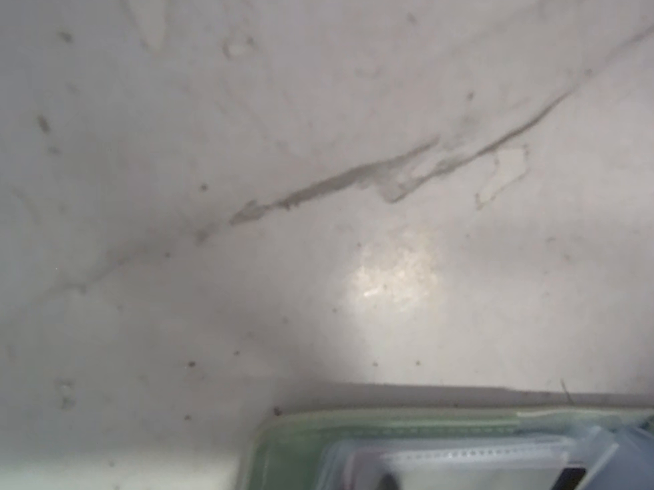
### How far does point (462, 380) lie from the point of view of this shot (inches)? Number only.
4

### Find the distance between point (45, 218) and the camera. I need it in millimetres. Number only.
68

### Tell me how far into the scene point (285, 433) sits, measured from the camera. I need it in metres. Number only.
0.09

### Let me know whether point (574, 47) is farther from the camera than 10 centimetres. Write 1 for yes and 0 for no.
0

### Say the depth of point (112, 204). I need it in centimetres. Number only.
7

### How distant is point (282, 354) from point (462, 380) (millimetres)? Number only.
40

